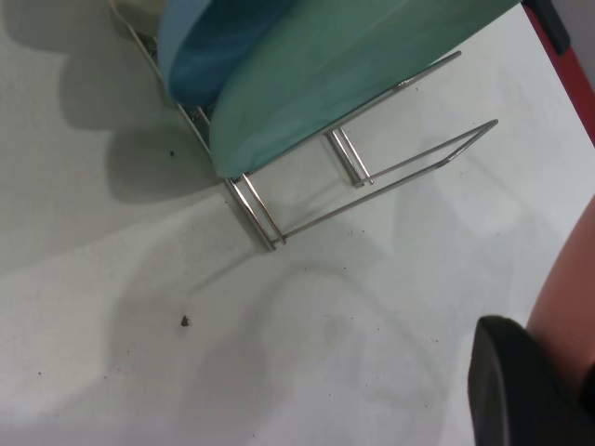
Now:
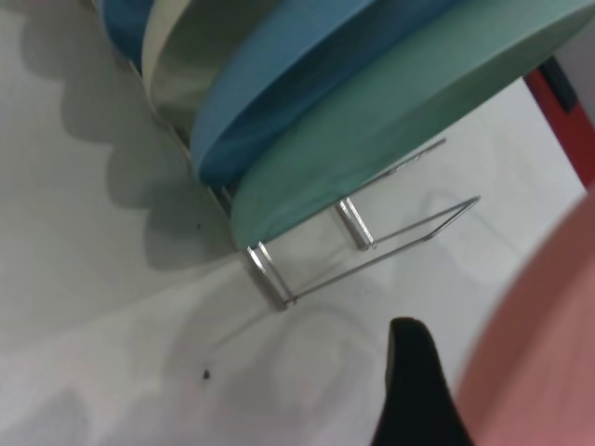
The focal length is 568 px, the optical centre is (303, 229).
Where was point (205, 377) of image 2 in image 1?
[183, 324]
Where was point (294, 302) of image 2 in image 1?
[283, 241]
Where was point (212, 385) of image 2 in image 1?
[191, 333]
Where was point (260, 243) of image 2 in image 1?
[244, 176]
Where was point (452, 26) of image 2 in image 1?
out of view
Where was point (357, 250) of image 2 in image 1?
[352, 186]
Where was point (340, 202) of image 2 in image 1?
[333, 131]
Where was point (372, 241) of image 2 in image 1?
[368, 175]
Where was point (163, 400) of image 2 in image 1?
[134, 350]
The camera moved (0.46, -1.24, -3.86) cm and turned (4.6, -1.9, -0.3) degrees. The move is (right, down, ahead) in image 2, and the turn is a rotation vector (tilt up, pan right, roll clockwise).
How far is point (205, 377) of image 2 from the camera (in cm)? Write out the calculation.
Same point in image 1: (183, 324)
Lens distortion: small
Without the rotation = (183, 324) rotated by (-4.6, 1.9, 0.3) degrees = (200, 370)
Parallax in y = 370 - 377 = -7 px, too small to triangulate
Depth ~ 28.4 cm
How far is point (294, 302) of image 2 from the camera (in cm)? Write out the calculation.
Same point in image 1: (283, 241)
Lens distortion: small
Without the rotation = (283, 241) rotated by (-4.6, 1.9, 0.3) degrees = (302, 287)
Parallax in y = 287 - 302 = -15 px
Pixels from centre = 287 - 229 = 58 px
Depth = (focal length * move down - pixels from centre * move ahead) / parallax = (568 * (-1.24) - 58 * (-3.86)) / (-15) = (-704.32 - (-223.88)) / (-15) = -480.44 / (-15) = 32.0 cm
